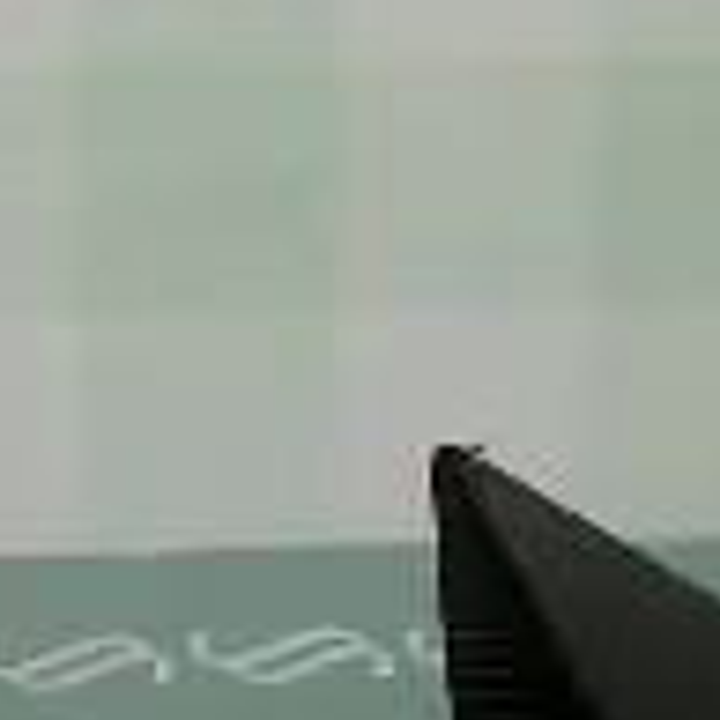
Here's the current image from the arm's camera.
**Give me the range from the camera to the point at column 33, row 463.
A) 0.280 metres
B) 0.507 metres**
A

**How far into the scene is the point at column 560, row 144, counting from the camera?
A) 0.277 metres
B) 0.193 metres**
A

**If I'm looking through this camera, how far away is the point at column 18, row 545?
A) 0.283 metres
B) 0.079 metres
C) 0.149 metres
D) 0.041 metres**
A

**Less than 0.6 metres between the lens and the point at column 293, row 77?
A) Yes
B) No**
A

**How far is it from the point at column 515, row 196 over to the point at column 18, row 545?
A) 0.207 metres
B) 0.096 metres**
B

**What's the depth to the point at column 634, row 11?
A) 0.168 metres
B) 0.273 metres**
B

